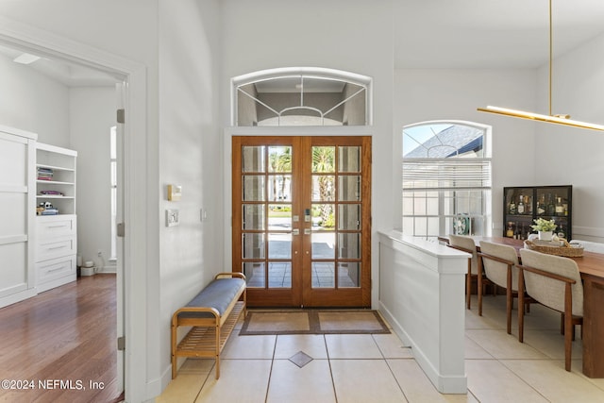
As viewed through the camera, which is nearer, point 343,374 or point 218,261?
point 343,374

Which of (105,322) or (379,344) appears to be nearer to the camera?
(379,344)

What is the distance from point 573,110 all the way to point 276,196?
185 inches

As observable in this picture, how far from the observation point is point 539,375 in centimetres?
215

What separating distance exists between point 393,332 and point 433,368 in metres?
0.77

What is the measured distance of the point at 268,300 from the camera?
3449mm

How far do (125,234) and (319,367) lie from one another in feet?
5.71

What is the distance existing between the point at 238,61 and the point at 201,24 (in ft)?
2.17

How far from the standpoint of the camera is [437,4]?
11.2 feet

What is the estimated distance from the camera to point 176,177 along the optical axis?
2266 millimetres

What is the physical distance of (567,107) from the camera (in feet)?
14.5

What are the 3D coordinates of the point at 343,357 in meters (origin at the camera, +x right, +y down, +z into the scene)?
(0.35, 1.30, 2.39)

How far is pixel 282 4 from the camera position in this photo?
3.43 metres

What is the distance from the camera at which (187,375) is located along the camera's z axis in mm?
2195

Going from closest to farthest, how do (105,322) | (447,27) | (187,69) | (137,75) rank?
(137,75) < (187,69) < (105,322) < (447,27)

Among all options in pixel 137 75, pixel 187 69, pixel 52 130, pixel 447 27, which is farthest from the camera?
pixel 52 130

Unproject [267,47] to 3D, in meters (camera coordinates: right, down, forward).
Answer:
(-0.42, -1.86, 3.46)

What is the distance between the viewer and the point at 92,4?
1.73 metres

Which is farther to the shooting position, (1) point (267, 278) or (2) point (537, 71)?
(2) point (537, 71)

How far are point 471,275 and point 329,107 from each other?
2749mm

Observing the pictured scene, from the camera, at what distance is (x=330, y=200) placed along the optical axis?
3.47 m

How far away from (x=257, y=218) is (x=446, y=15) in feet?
11.5

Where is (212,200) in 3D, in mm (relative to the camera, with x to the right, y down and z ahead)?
(-1011, -11, 3244)
